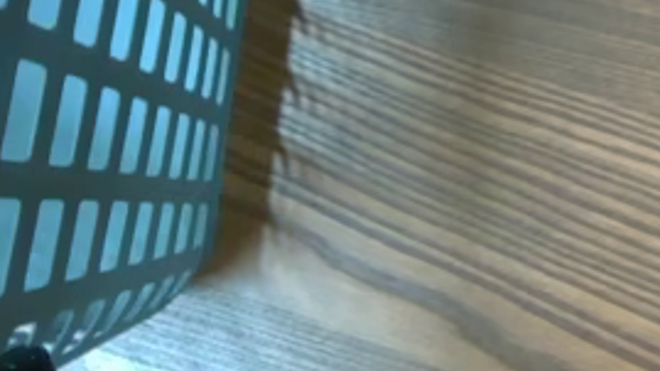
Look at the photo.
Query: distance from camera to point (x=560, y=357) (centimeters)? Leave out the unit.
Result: 38.6
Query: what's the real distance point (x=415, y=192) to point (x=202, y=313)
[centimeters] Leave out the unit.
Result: 12.7
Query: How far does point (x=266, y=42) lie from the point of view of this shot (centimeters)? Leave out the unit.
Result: 43.4
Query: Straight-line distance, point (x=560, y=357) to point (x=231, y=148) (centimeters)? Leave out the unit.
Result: 20.0
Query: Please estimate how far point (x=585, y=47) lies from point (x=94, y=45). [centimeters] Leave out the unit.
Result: 24.5
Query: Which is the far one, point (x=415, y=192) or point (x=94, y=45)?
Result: point (x=415, y=192)
